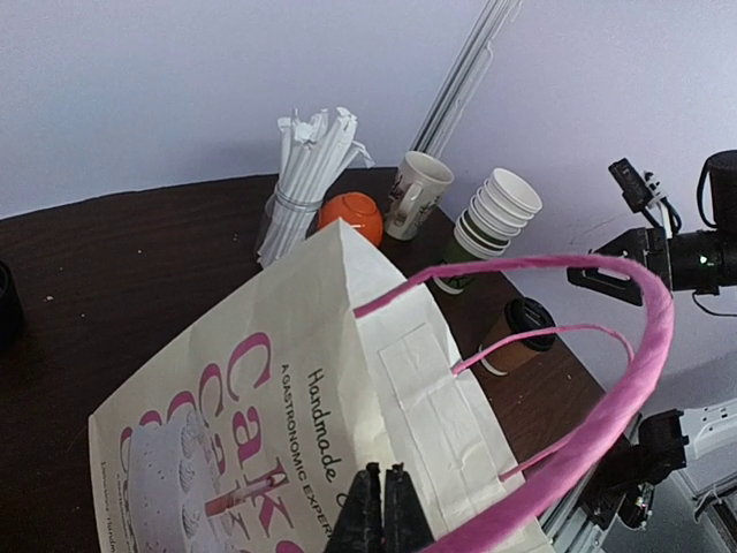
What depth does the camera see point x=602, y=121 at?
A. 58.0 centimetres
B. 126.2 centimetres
A.
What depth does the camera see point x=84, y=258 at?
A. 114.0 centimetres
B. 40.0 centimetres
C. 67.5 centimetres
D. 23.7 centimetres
B.
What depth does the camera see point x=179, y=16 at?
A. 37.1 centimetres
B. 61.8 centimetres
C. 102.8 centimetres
A.
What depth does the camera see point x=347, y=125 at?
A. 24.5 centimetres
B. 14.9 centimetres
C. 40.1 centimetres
C.
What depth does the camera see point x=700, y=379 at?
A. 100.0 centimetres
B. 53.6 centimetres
B.
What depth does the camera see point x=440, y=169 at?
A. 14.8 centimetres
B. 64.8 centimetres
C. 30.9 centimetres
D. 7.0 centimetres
B.
